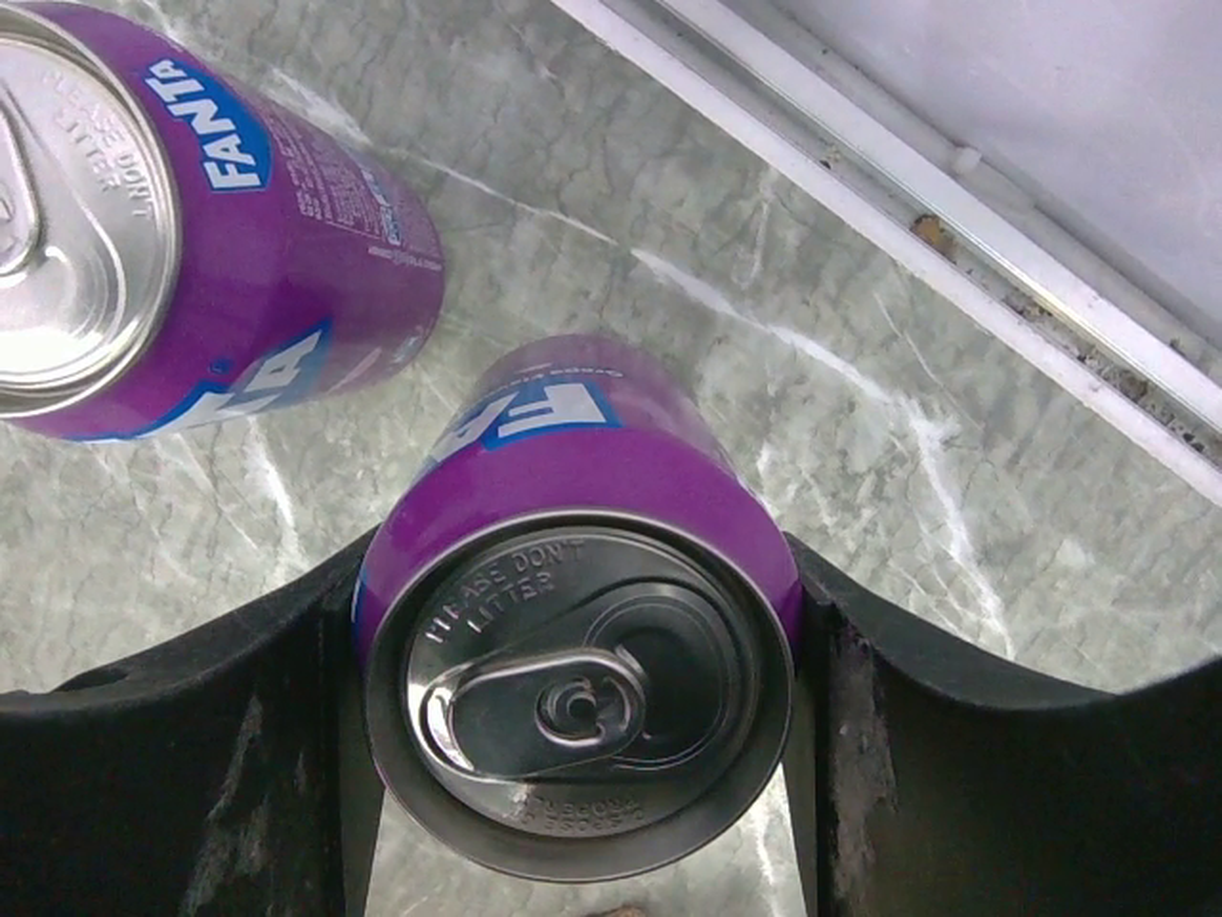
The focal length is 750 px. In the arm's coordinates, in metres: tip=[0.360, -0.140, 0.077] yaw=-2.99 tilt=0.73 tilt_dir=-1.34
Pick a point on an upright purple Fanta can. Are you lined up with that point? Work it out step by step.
Upright purple Fanta can: at (575, 575)
Going straight down, the gripper lands at: (609, 537)
Error right in the picture ≈ 0.001 m
Error up in the picture ≈ 0.011 m, after correcting for the viewing angle (in raw pixels, the point is below the landing spot)
Picture right, in the arm's axes = (cos(yaw), sin(yaw)) = (cos(-2.99), sin(-2.99)) = (-0.989, -0.151)
Picture up, in the arm's axes = (-sin(yaw), cos(yaw)) = (0.151, -0.989)
Move = error right × picture right + error up × picture up = 0.001 × (-0.989, -0.151) + 0.011 × (0.151, -0.989) = (0.001, -0.011) m
Goal = tip + move = (0.360, -0.140) + (0.001, -0.011) = (0.361, -0.151) m
Length of the move = √(0.001² + (-0.011)²) = 0.011 m
Lined up (within 0.02 m)? 0.011 < 0.02, so yes
